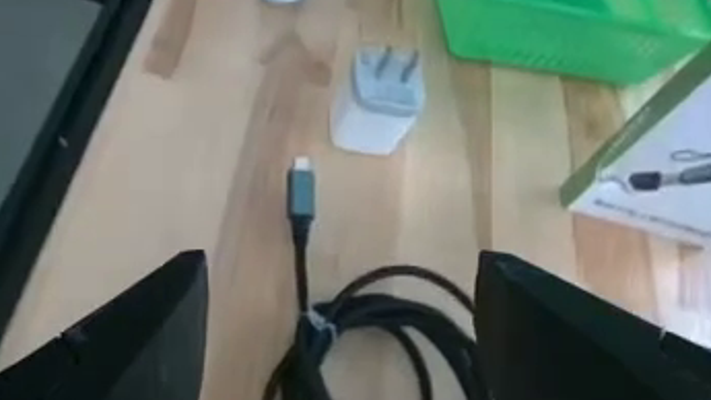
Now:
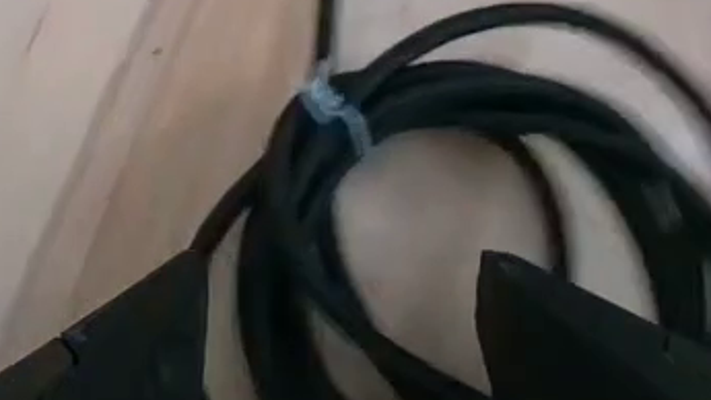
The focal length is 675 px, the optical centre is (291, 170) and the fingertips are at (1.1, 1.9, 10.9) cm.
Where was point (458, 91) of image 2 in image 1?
[375, 309]
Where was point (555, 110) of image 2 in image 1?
[414, 314]
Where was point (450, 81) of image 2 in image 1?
[372, 304]
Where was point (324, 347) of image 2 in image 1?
out of view
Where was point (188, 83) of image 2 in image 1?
[238, 311]
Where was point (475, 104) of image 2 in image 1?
[382, 314]
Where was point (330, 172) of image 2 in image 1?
[323, 351]
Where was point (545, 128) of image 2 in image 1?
[411, 323]
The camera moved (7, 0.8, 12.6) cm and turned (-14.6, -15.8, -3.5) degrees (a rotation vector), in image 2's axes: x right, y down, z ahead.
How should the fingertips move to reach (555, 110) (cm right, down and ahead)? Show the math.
Same point in image 1: (414, 314)
Lens distortion: small
Without the rotation = (414, 314) rotated by (14.6, 15.8, 3.5) degrees = (613, 158)
Parallax in x = 613 − 555 = 58 px
Pixels from centre = 613 − 291 = 322 px
Depth = (focal length × move right − pixels from centre × move ahead) / parallax = (675 × 7 − 322 × 12.6) / 58 = (4725 − 4057.2) / 58 = 667.8 / 58 = 11.5 cm
Right of the camera = (x − centre x) × depth / focal length = (555 − 291) × 11.5 / 675 = 4.5 cm
Down from the camera = (y − centre y) × depth / focal length = (110 − 170) × 11.5 / 675 = -1.0 cm
From the fingertips = (right, down, depth) − fingertips = (4.5, -1.0, 11.5) − (1.1, 1.9, 10.9) = (3.4, -2.9, 0.6) cm
Between the fingers? no
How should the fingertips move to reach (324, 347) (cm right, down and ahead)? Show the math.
Same point in image 1: out of view, so can't triangulate
Depth by eye ≈ 11.6 cm
Right of the camera = (x − centre x) × depth / focal length = (324 − 291) × 11.6 / 675 = 0.6 cm
Down from the camera = (y − centre y) × depth / focal length = (347 − 170) × 11.6 / 675 = 3.0 cm
From the fingertips = (right, down, depth) − fingertips = (0.6, 3.0, 11.6) − (1.1, 1.9, 10.9) = (-0.5, 1.1, 0.7) cm
Between the fingers? maybe
